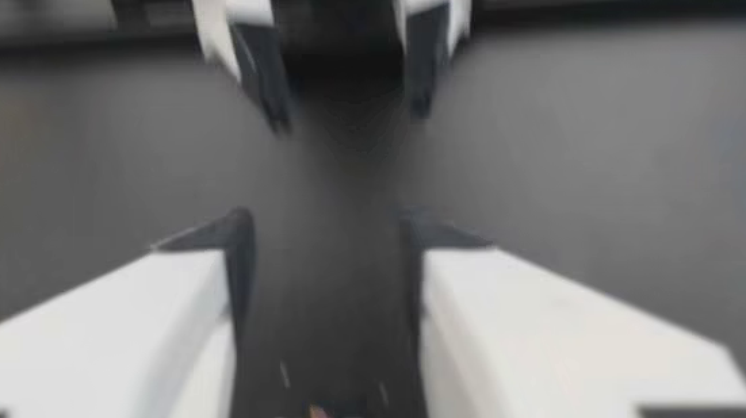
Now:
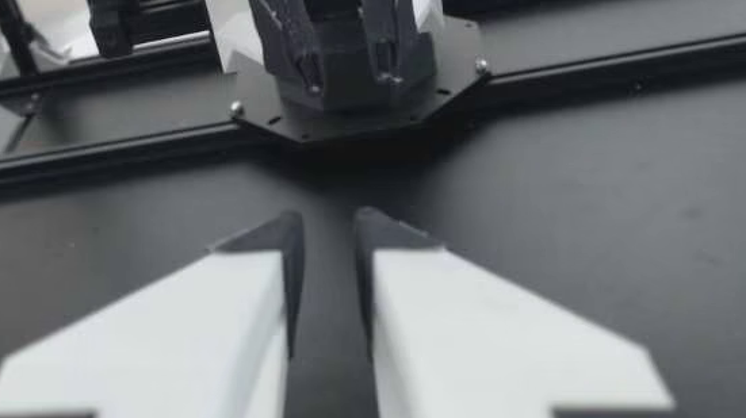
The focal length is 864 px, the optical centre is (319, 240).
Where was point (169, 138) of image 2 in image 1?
[149, 23]
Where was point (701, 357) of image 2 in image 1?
[658, 299]
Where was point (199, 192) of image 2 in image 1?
[178, 84]
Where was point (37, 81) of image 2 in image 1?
out of view
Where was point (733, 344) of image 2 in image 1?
[688, 289]
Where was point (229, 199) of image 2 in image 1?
[209, 94]
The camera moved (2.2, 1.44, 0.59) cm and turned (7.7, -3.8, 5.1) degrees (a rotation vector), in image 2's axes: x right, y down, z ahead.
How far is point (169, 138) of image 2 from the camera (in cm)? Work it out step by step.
In image 1: (149, 23)
Lens distortion: small
Corrected for the turn = (149, 23) rotated by (-7.7, 3.8, -5.1) degrees = (198, 157)
Shift in x = 198 − 169 = 29 px
Pixels from centre = 198 − 319 = -121 px
Depth = (focal length × move right − pixels from centre × move ahead) / shift = (864 × 2.2 − (-121) × 0.59) / 29 = (1900.8 − (-71.39)) / 29 = 1972.19 / 29 = 68.0 cm
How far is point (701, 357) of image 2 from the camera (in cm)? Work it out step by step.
In image 1: (658, 299)
Lens distortion: small
Corrected for the turn = (658, 299) rotated by (-7.7, 3.8, -5.1) degrees = (742, 386)
Shift in x = 742 − 701 = 41 px
Pixels from centre = 742 − 319 = 423 px
Depth = (focal length × move right − pixels from centre × move ahead) / shift = (864 × 2.2 − 423 × 0.59) / 41 = (1900.8 − 249.57) / 41 = 1651.23 / 41 = 40.3 cm
